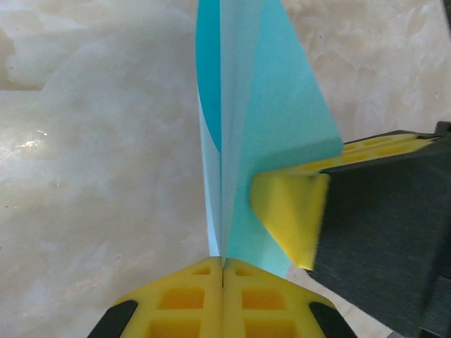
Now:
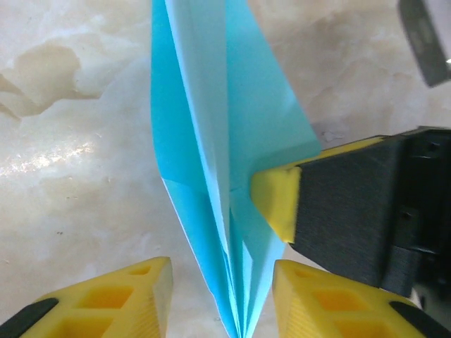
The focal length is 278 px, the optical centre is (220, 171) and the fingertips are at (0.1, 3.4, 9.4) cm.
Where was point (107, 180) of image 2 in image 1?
[55, 185]
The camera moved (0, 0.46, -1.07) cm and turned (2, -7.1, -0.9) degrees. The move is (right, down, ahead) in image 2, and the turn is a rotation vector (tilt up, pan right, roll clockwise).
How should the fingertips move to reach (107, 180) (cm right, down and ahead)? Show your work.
Match in image 1: (55, 185)
Lens distortion: small
With the camera's turn undone = (55, 185) rotated by (-2, 7.1, 0.9) degrees = (98, 191)
Parallax in y = 191 - 180 = 11 px
Pixels from centre = 191 - 171 = 20 px
Depth = (focal length × move down - pixels from centre × move ahead) / parallax = (278 × 0.46 - 20 × (-1.07)) / 11 = (127.88 - (-21.4)) / 11 = 149.28 / 11 = 13.6 cm
Right of the camera = (x - centre x) × depth / focal length = (107 - 220) × 13.6 / 278 = -5.5 cm
Down from the camera = (y - centre y) × depth / focal length = (180 - 171) × 13.6 / 278 = 0.4 cm
From the fingertips = (right, down, depth) - fingertips = (-5.5, 0.4, 13.6) - (0.1, 3.4, 9.4) = (-5.6, -3.0, 4.2) cm
Between the fingers? no
